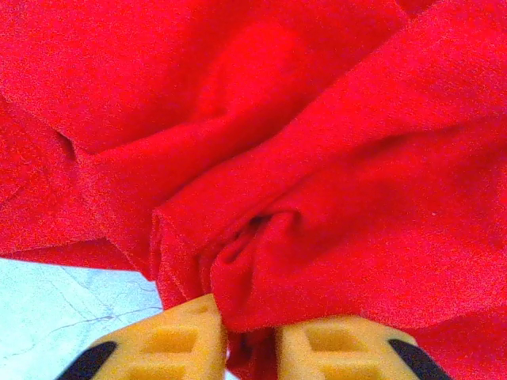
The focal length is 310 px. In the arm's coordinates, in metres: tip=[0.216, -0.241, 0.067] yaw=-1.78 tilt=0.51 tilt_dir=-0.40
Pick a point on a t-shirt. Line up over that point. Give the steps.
T-shirt: pixel (317, 159)
Where the gripper would land: (251, 308)
Error right in the image ≈ 0.016 m
Error up in the image ≈ 0.043 m
Image right, in the arm's axes = (cos(yaw), sin(yaw)) = (cos(-1.78), sin(-1.78)) = (-0.208, -0.978)
Image up, in the arm's axes = (-sin(yaw), cos(yaw)) = (0.978, -0.208)
Move = error right × image right + error up × image up = 0.016 × (-0.208, -0.978) + 0.043 × (0.978, -0.208) = (0.039, -0.025) m
Target = tip + move = (0.216, -0.241) + (0.039, -0.025) = (0.255, -0.266) m
Length of the move = √(0.039² + (-0.025)²) = 0.046 m
Lined up before moving (within 0.02 m)? 0.046 ≥ 0.02, so no
